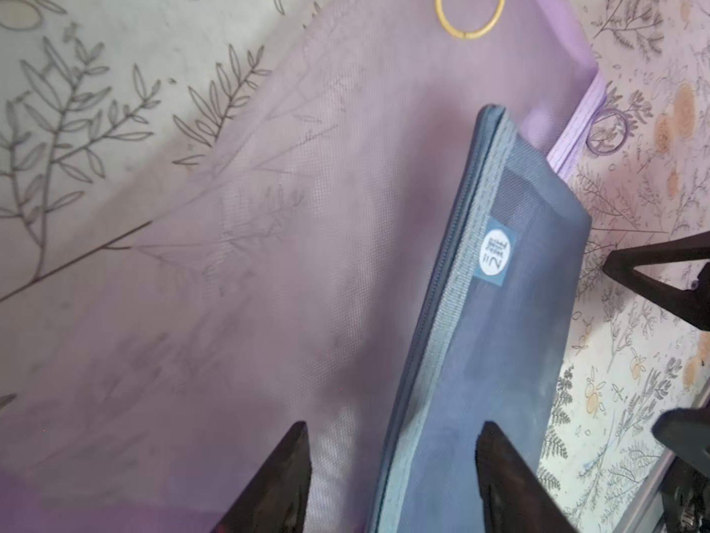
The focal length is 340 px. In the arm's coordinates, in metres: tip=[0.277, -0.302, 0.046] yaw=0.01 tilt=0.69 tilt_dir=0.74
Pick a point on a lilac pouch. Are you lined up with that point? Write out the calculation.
Lilac pouch: at (248, 326)
Spot straight below the gripper: (351, 387)
Error right in the image ≈ -0.035 m
Error up in the image ≈ 0.026 m
Image right, in the arm's axes = (cos(yaw), sin(yaw)) = (cos(0.01), sin(0.01)) = (1.000, 0.010)
Image up, in the arm's axes = (-sin(yaw), cos(yaw)) = (-0.010, 1.000)
Move = error right × image right + error up × image up = -0.035 × (1.000, 0.010) + 0.026 × (-0.010, 1.000) = (-0.035, 0.026) m
New position = tip + move = (0.277, -0.302) + (-0.035, 0.026) = (0.242, -0.276) m
Length of the move = √((-0.035)² + 0.026²) = 0.044 m
Lined up (within 0.02 m)? 0.044 ≥ 0.02, so no
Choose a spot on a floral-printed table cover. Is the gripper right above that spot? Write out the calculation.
Floral-printed table cover: at (155, 48)
Spot straight below the gripper: (351, 387)
Error right in the image ≈ -0.057 m
Error up in the image ≈ 0.099 m
Image right, in the arm's axes = (cos(yaw), sin(yaw)) = (cos(0.01), sin(0.01)) = (1.000, 0.010)
Image up, in the arm's axes = (-sin(yaw), cos(yaw)) = (-0.010, 1.000)
Move = error right × image right + error up × image up = -0.057 × (1.000, 0.010) + 0.099 × (-0.010, 1.000) = (-0.058, 0.098) m
New position = tip + move = (0.277, -0.302) + (-0.058, 0.098) = (0.219, -0.204) m
Length of the move = √((-0.058)² + 0.098²) = 0.114 m
Lined up (within 0.02 m)? 0.114 ≥ 0.02, so no
